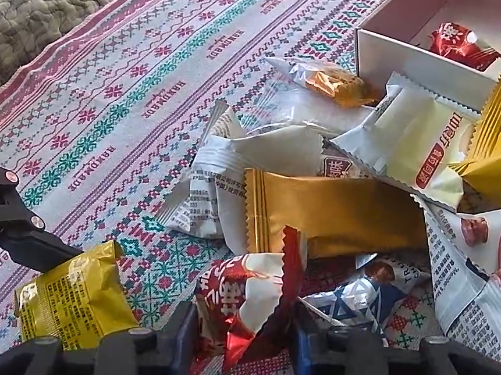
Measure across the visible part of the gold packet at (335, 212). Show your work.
True span ~ 3.4 cm
Endpoints: (332, 257), (338, 178)
Apparent span = sqrt((338 - 332)**2 + (257 - 178)**2) = 79 px
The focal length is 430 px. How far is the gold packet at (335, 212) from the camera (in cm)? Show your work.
Distance = focal length * true span / apparent span = 430 * 3.4 / 79 = 18.5 cm
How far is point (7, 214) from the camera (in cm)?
16.8
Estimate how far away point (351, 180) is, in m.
0.181
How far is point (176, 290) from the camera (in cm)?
20.9
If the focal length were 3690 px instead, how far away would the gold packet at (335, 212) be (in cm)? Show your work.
Distance = focal length * true span / apparent span = 3690 * 3.4 / 79 = 158.8 cm
